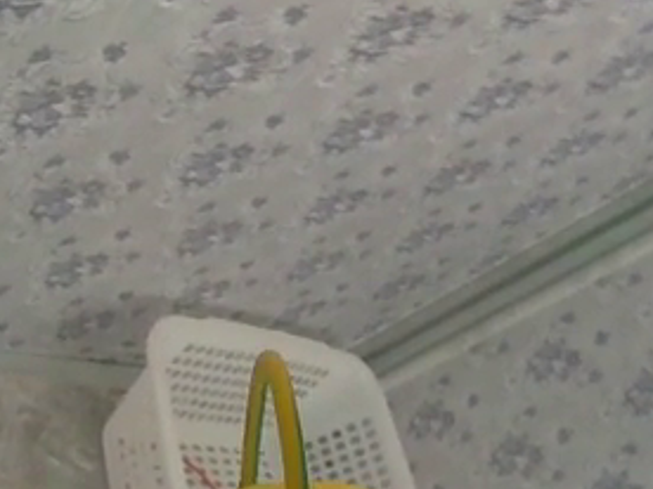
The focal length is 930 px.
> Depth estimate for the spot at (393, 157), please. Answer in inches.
23.2in.
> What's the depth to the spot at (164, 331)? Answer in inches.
24.5in.
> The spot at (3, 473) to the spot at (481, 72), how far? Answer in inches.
15.3in.
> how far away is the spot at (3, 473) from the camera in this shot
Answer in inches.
23.4in.
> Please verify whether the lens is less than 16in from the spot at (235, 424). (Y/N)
N.
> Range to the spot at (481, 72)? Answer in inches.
21.0in.
